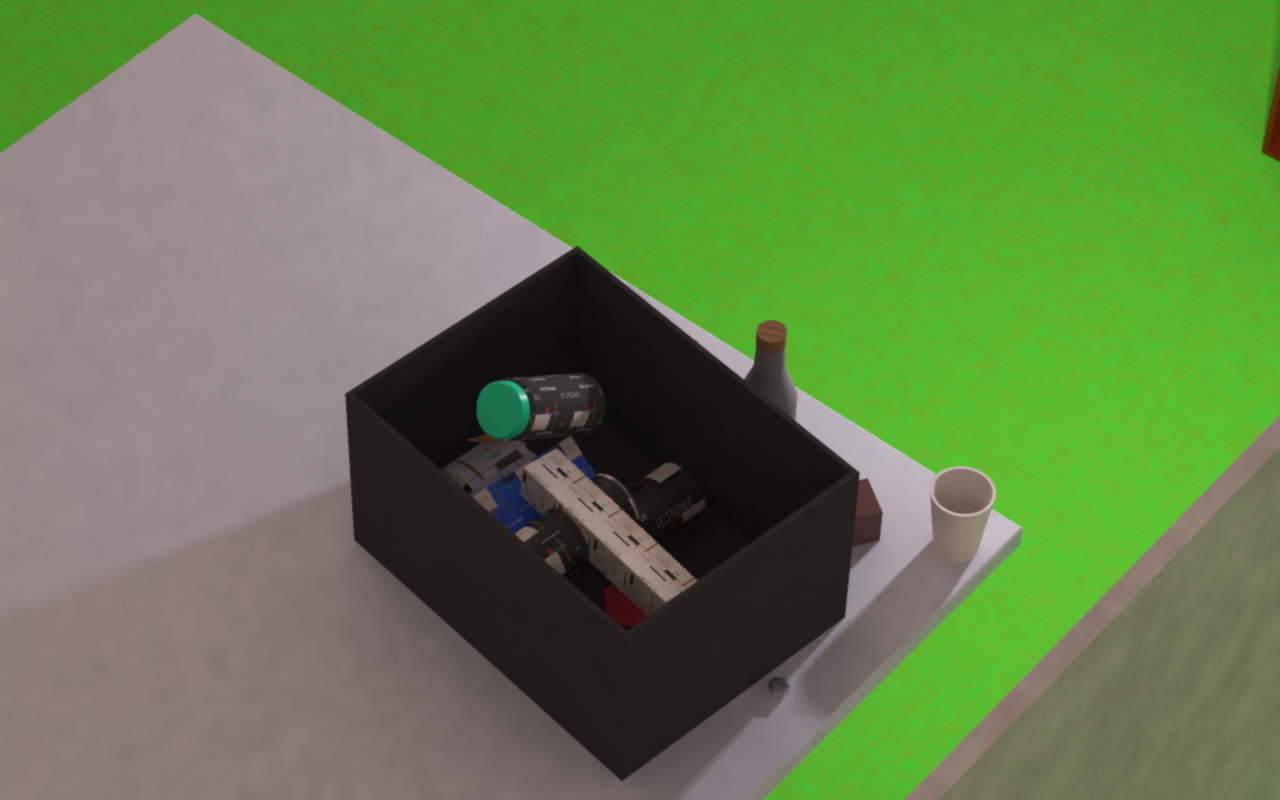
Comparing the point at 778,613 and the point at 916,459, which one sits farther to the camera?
the point at 916,459

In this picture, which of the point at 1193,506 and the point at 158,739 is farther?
the point at 158,739

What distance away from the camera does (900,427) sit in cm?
482.0

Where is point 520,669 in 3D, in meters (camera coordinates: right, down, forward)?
(-0.115, 0.260, 3.474)

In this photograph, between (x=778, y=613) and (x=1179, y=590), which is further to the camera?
(x=778, y=613)

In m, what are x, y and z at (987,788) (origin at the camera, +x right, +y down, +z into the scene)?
(0.275, 0.308, 2.847)

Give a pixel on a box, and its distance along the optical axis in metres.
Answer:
(606, 532), 3.391 metres

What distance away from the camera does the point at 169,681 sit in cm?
349.6

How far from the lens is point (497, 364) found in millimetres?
3607

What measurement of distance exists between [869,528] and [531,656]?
0.395 m

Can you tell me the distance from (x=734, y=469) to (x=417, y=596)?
33.9cm

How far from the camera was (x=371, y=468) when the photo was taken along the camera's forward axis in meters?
3.499

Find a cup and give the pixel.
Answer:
(960, 512)

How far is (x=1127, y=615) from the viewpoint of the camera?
2.910m

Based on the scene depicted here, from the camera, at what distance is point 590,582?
3.586 m

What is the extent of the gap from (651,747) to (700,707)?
6.4 cm

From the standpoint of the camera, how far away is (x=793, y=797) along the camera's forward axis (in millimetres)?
4412

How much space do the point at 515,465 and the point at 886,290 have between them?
150.4 centimetres

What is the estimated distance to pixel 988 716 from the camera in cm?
281.7
